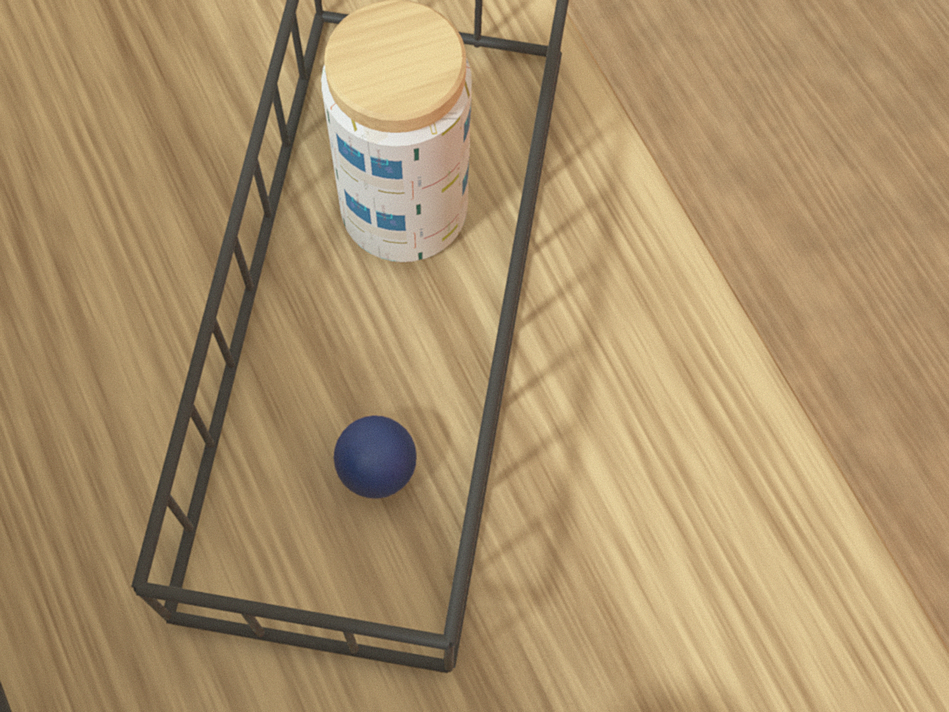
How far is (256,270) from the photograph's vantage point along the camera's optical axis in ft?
2.469

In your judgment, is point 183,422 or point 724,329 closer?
point 183,422

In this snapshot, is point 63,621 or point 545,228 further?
point 545,228

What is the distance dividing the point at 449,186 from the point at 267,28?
19.7cm

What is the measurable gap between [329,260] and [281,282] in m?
0.030

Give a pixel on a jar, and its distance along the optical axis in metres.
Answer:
[398,127], 0.629 metres

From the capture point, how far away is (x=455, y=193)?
71.3 centimetres

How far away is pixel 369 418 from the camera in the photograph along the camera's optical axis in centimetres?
69.4

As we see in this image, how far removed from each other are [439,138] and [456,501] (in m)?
0.193

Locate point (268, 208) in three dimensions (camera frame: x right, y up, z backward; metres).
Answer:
(-0.114, 0.082, -0.755)

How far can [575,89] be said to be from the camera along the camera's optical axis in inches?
31.79

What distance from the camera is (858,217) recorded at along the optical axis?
172.6cm

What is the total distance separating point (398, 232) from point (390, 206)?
30mm

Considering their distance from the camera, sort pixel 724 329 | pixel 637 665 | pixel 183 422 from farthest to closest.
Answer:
1. pixel 724 329
2. pixel 637 665
3. pixel 183 422

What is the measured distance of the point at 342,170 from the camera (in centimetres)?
69.0

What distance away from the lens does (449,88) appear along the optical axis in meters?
0.628

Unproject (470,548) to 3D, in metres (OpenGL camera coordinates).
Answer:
(-0.002, -0.089, -0.626)

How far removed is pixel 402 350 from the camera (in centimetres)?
74.5
